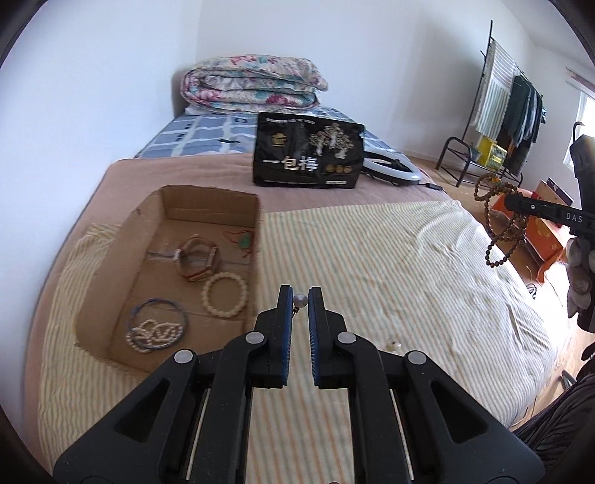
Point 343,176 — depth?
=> around 486 mm
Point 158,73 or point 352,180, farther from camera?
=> point 158,73
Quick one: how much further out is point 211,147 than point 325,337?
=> around 530 mm
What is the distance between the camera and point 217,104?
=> around 946 mm
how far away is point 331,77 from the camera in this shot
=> around 1368 mm
